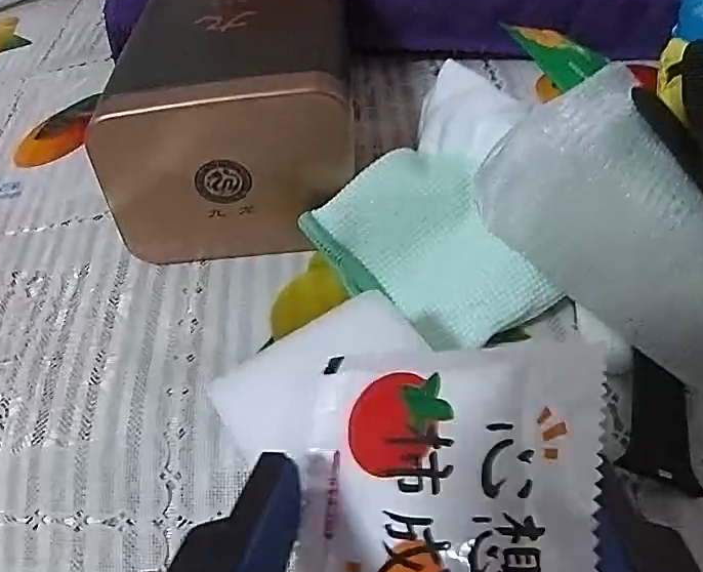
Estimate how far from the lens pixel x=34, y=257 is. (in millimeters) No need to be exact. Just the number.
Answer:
220
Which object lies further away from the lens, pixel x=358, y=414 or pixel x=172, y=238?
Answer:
pixel x=172, y=238
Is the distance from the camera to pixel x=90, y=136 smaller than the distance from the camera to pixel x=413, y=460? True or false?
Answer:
False
